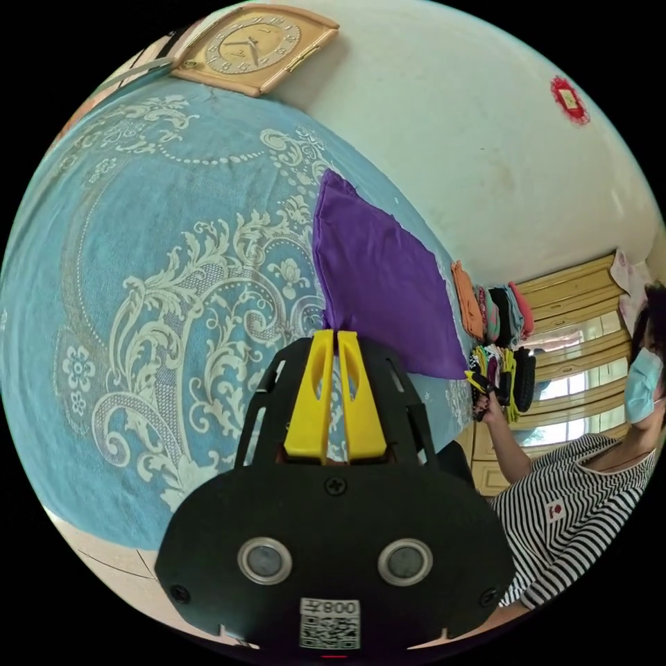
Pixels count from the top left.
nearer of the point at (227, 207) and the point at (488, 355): the point at (227, 207)
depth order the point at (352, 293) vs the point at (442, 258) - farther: the point at (442, 258)
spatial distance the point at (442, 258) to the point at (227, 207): 1371 mm
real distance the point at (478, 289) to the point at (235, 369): 2047 mm
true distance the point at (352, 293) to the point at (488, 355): 1233 mm
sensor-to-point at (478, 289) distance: 1533 mm
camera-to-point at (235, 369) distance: 242 mm
